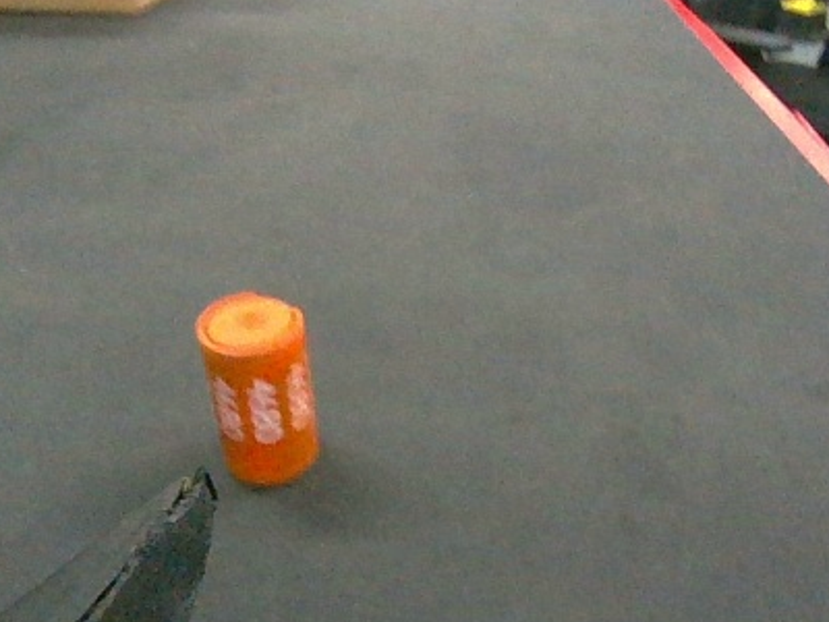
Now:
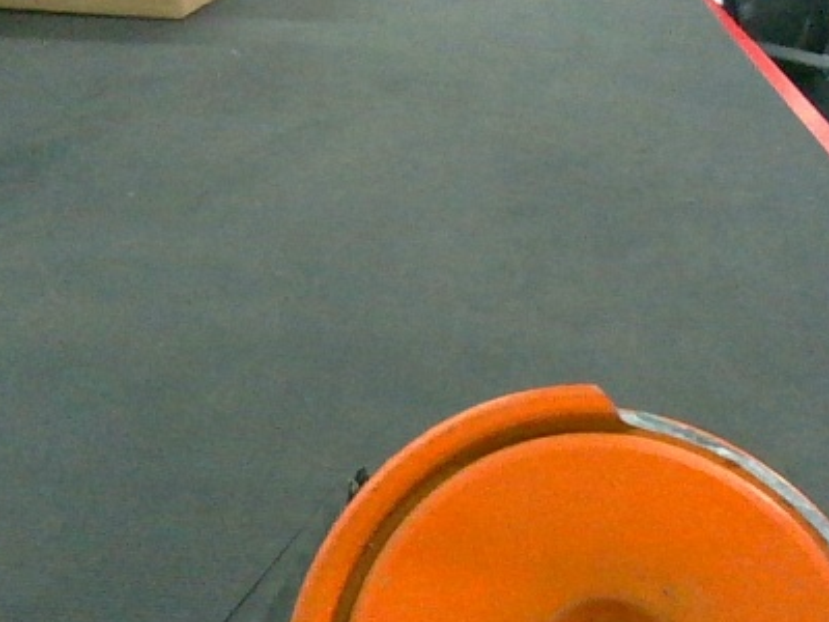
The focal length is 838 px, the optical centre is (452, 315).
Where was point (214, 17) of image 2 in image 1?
[170, 11]
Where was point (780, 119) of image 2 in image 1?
[722, 87]
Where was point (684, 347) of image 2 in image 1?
[629, 291]
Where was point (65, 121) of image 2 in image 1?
[25, 112]
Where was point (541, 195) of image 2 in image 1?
[493, 163]
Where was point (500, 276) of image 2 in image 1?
[454, 236]
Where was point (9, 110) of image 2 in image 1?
out of view
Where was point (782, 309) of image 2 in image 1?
[722, 255]
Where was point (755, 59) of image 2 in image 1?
[699, 33]
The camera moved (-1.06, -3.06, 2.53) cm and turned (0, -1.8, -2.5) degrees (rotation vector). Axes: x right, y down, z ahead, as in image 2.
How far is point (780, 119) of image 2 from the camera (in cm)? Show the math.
Same point in image 1: (722, 87)
Lens distortion: small
Without the rotation = (722, 87) rotated by (0, 1.8, 2.5) degrees = (761, 97)
Shift in y = 97 - 119 = -22 px
Pixels from centre = 97 - 315 = -218 px
Depth = (focal length * move down - pixels from centre * move ahead) / shift = (838 * (-3.06) - (-218) * 2.53) / (-22) = (-2564.28 - (-551.54)) / (-22) = -2012.74 / (-22) = 91.5 cm
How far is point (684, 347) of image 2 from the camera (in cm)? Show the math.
Same point in image 1: (629, 291)
Lens distortion: small
Without the rotation = (629, 291) rotated by (0, 1.8, 2.5) degrees = (658, 299)
Shift in y = 299 - 347 = -48 px
Pixels from centre = 299 - 315 = -16 px
Depth = (focal length * move down - pixels from centre * move ahead) / shift = (838 * (-3.06) - (-16) * 2.53) / (-48) = (-2564.28 - (-40.48)) / (-48) = -2523.8 / (-48) = 52.6 cm
